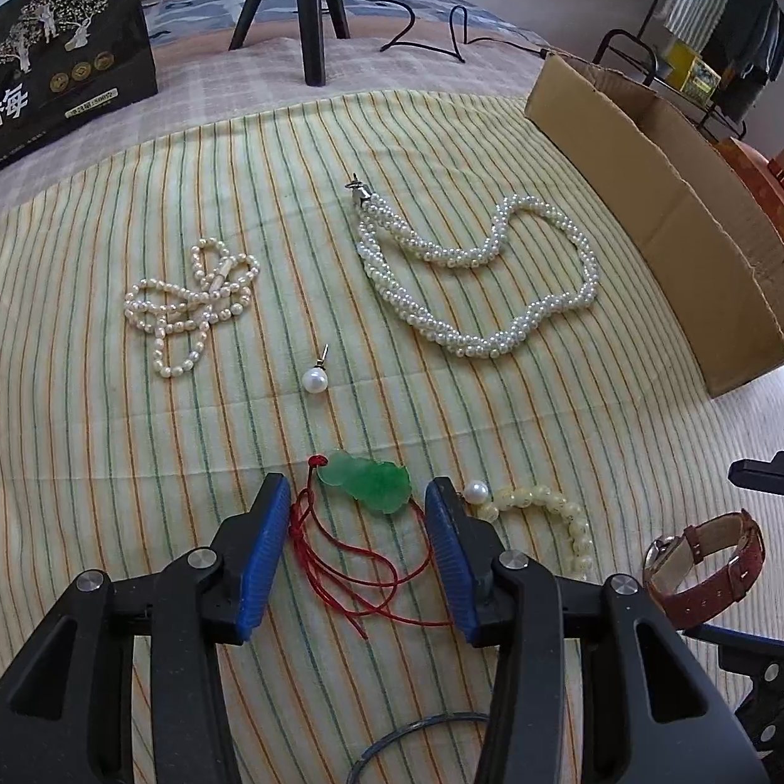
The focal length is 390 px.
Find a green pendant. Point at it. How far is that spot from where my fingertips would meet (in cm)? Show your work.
Where the fingertips would meet: at (354, 489), depth ≈ 13.1 cm
Green pendant: at (379, 485), depth ≈ 11.9 cm
Forward = object depth - fingertip depth = 11.9 - 13.1 = -1.2 cm
Right of the fingertips ≈ 0.8 cm
Down from the fingertips ≈ -0.4 cm
Distance = sqrt(forward^2 + right^2 + down^2) = sqrt((-1.2)^2 + 0.8^2 + (-0.4)^2) = 1.5 cm
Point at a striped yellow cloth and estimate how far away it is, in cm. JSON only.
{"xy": [24, 451], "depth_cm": 11.1}
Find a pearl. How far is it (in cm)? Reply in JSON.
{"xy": [313, 381], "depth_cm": 12.9}
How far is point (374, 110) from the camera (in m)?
0.201
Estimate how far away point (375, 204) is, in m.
0.152
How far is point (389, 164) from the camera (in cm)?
17.9
